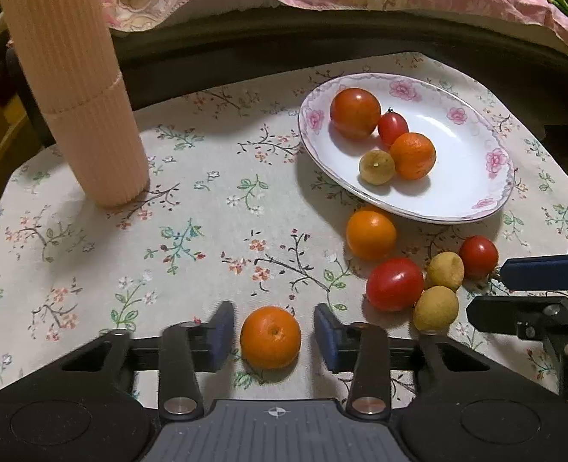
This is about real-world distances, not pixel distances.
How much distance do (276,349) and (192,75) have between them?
265mm

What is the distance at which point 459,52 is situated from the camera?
330 mm

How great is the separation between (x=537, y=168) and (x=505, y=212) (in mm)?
88

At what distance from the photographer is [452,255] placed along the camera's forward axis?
180 mm

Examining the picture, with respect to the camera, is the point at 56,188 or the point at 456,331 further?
the point at 56,188

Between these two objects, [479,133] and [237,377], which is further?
[479,133]

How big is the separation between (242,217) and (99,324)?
0.121 metres

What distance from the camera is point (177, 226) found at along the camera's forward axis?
21.6 centimetres

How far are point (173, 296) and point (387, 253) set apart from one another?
5.24 inches

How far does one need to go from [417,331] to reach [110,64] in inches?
9.67

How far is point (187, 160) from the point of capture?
0.256 m

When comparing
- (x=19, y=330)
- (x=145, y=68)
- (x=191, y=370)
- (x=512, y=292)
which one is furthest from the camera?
(x=145, y=68)

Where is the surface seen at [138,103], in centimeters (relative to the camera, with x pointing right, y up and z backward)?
(-14.7, 13.1, -28.4)

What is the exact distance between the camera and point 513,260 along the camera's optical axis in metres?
0.145

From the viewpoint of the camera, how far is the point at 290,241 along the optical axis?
20.9cm

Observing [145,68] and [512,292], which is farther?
[145,68]

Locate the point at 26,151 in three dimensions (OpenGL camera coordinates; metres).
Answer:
(-0.638, 0.204, -0.589)

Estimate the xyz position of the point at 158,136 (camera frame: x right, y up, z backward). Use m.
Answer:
(-0.116, 0.088, -0.272)

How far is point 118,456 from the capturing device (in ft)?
0.129

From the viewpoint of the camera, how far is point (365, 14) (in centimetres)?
28.8

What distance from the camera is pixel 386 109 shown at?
281 millimetres

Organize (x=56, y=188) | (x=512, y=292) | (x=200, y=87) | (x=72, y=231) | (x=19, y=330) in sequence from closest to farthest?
(x=19, y=330) < (x=512, y=292) < (x=72, y=231) < (x=56, y=188) < (x=200, y=87)

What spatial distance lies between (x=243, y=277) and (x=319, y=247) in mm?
52
